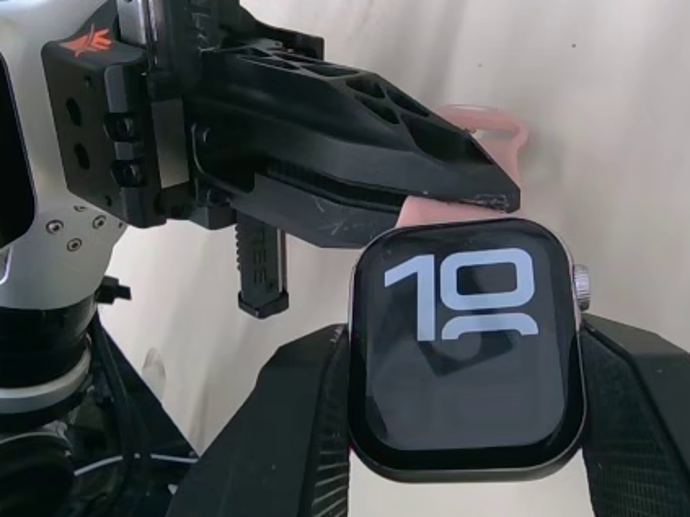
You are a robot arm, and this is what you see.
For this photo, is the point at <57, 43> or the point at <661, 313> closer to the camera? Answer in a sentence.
Between the point at <57, 43> and the point at <661, 313>, the lens is nearest to the point at <57, 43>.
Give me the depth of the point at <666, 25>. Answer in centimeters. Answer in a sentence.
The z-distance from the camera to the point at <666, 25> is 17.5 centimeters.
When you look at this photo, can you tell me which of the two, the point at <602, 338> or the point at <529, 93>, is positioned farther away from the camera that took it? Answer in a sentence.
For the point at <602, 338> versus the point at <529, 93>, the deeper object is the point at <529, 93>.
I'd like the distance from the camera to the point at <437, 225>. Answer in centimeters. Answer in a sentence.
From the lens, the point at <437, 225> is about 10.2 centimeters away.
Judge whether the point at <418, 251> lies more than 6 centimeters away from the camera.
Yes.
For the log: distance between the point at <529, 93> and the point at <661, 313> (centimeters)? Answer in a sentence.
A string stretched from the point at <529, 93> to the point at <661, 313> would measure 8.6 centimeters.
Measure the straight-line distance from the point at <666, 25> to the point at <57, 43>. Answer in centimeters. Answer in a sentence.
The direct distance between the point at <666, 25> and the point at <57, 43> works out to 15.3 centimeters.
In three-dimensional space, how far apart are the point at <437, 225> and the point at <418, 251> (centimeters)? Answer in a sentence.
The direct distance between the point at <437, 225> and the point at <418, 251> works out to 0.6 centimeters.
